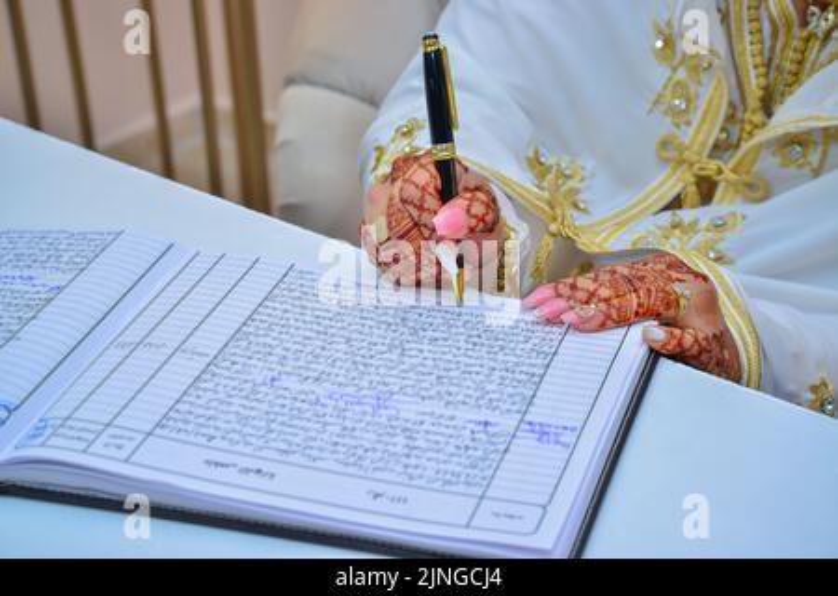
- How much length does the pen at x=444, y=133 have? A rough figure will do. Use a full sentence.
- The longest visible dimension of the pen at x=444, y=133 is 130 mm.
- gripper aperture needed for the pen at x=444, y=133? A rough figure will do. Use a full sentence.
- Measured across, the pen at x=444, y=133 comes to 14 mm.
